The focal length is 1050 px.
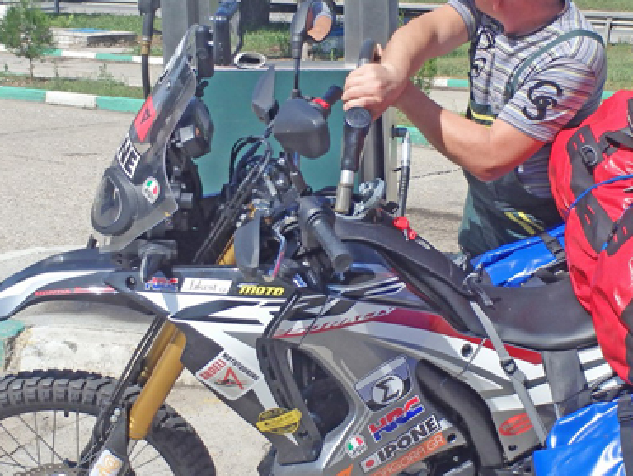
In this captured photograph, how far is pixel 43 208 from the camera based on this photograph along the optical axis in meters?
7.34

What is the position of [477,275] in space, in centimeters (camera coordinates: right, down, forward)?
(44, 10, 283)

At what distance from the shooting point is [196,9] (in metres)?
7.08

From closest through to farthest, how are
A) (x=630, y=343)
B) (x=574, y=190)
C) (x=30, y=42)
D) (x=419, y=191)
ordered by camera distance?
(x=630, y=343) < (x=574, y=190) < (x=419, y=191) < (x=30, y=42)

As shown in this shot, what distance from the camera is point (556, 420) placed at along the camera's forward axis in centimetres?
245

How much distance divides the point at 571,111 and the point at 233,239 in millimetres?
1077

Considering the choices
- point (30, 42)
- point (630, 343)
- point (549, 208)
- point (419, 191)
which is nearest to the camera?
point (630, 343)

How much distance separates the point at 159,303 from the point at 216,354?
181 millimetres

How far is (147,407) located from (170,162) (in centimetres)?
60

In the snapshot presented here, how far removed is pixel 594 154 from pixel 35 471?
1.64 meters

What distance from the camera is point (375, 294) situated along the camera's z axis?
95.0 inches

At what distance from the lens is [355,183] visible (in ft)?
7.97

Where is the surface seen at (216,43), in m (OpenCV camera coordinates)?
(-0.25, -0.49, 2.63)

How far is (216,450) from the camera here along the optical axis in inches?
151

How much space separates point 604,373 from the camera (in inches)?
96.5

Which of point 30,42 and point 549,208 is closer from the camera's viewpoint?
point 549,208

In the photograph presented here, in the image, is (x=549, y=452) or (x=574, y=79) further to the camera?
(x=574, y=79)

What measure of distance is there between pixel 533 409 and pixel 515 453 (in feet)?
0.45

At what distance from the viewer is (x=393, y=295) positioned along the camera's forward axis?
2.42 m

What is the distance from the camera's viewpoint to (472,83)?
3.34 m

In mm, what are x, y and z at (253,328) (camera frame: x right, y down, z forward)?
(-144, 208, 2433)

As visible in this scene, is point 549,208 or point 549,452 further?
point 549,208

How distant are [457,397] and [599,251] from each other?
491 millimetres
